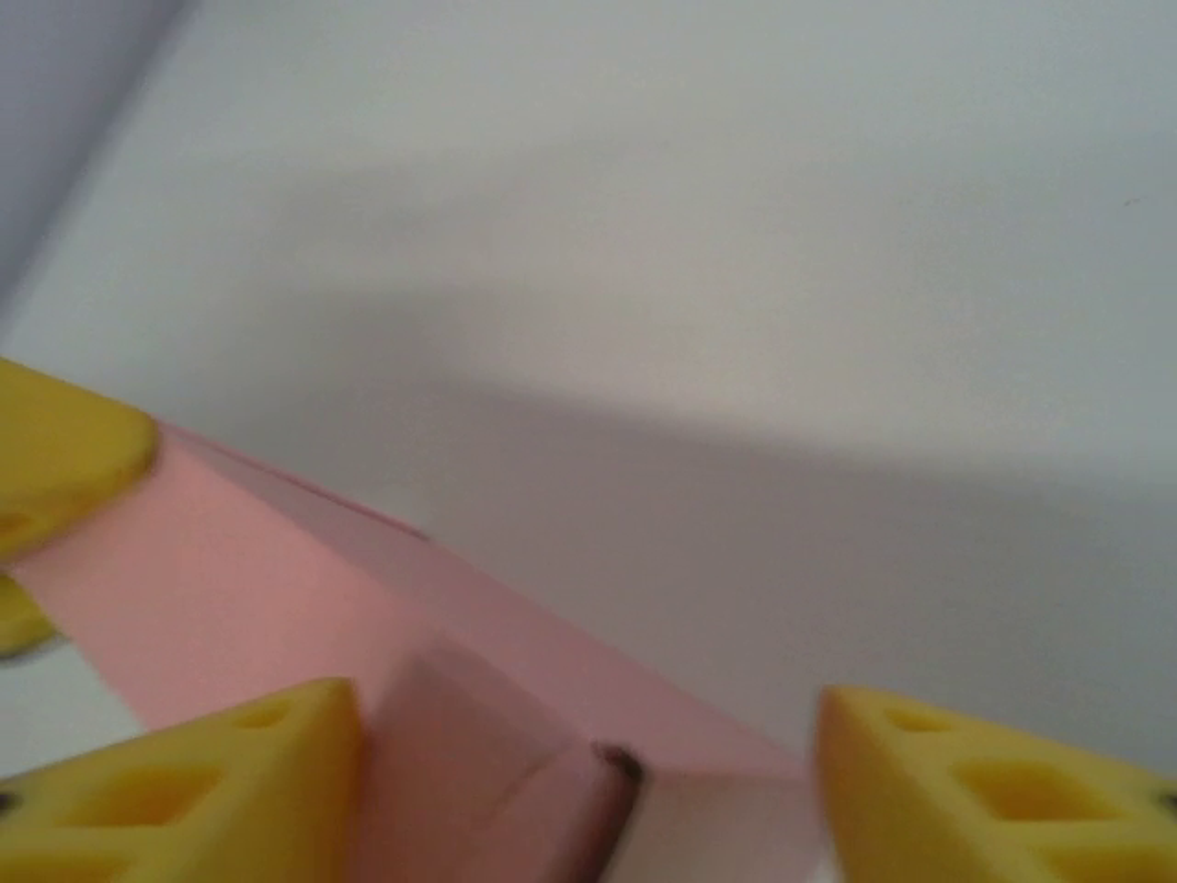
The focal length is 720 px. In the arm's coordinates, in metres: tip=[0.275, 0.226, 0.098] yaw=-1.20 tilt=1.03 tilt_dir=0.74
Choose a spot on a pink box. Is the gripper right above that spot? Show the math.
Pink box: at (230, 584)
Spot straight below the gripper: (600, 713)
Offset right in the picture ≈ -0.066 m
Offset up in the picture ≈ 0.024 m
Picture right, in the arm's axes = (cos(yaw), sin(yaw)) = (cos(-1.20), sin(-1.20)) = (0.362, -0.932)
Picture up, in the arm's axes = (-sin(yaw), cos(yaw)) = (0.932, 0.362)
Move = offset right · picture right + offset up · picture up = -0.066 · (0.362, -0.932) + 0.024 · (0.932, 0.362) = (-0.002, 0.070) m
Target = tip + move = (0.275, 0.226) + (-0.002, 0.070) = (0.273, 0.296) m
Distance to move = √((-0.002)² + 0.070²) = 0.070 m
Lined up (within 0.02 m)? 0.070 ≥ 0.02, so no
